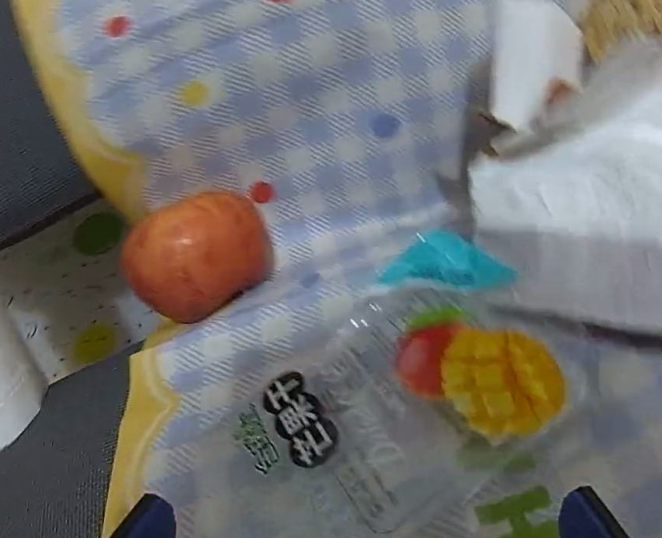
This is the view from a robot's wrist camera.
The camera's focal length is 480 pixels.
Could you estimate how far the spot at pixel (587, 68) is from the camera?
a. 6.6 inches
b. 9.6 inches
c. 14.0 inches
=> b.
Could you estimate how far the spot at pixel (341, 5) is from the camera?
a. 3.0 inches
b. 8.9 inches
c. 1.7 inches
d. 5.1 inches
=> b.
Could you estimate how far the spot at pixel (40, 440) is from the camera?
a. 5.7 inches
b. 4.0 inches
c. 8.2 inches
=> c.
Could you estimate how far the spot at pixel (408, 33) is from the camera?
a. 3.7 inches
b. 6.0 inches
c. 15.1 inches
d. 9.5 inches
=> d.
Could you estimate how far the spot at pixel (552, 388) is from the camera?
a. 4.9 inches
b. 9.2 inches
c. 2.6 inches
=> a.
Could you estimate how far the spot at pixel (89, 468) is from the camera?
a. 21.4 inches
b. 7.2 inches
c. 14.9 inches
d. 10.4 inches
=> b.
